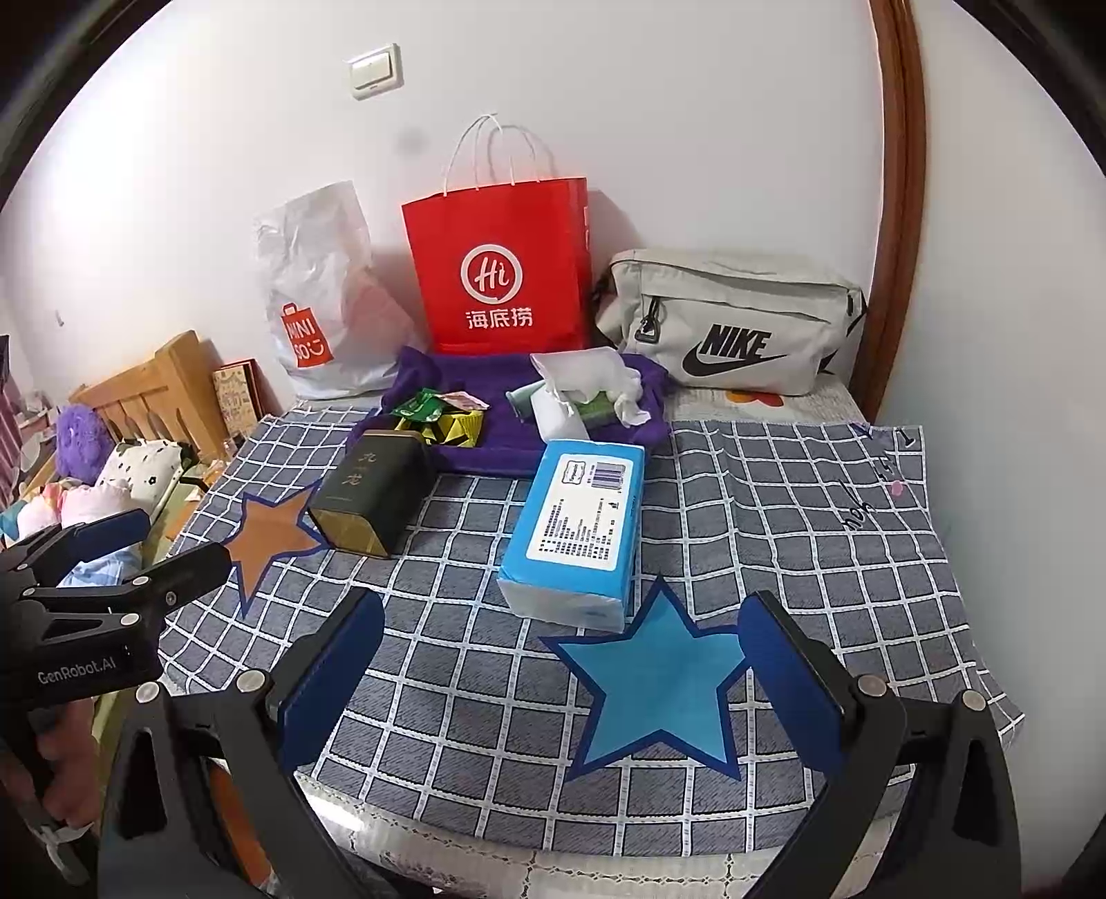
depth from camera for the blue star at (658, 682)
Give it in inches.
10.5 in
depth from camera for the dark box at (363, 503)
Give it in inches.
13.5 in
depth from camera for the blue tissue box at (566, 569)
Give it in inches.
11.3 in
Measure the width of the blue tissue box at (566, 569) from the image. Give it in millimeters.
92 mm
